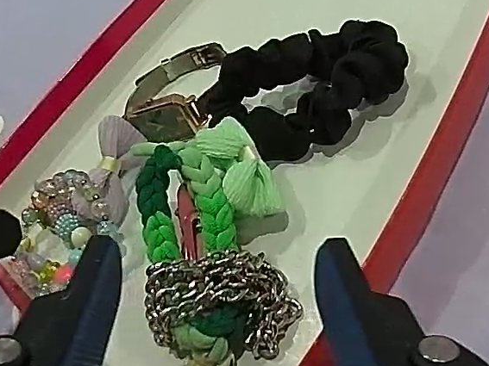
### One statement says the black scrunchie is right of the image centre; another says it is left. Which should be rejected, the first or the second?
The second

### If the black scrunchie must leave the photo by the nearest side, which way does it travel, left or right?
Right

